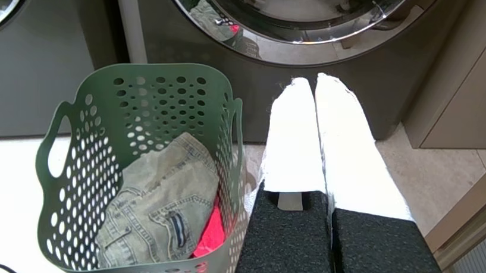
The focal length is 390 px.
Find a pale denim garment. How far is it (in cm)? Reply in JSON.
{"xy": [159, 208], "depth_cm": 73.5}
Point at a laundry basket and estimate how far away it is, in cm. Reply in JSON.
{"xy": [141, 102], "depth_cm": 82.4}
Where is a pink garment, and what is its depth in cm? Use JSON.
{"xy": [215, 230], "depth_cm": 76.4}
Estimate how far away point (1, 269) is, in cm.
77.7
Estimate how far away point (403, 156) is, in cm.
113.5
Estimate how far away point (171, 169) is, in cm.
80.5
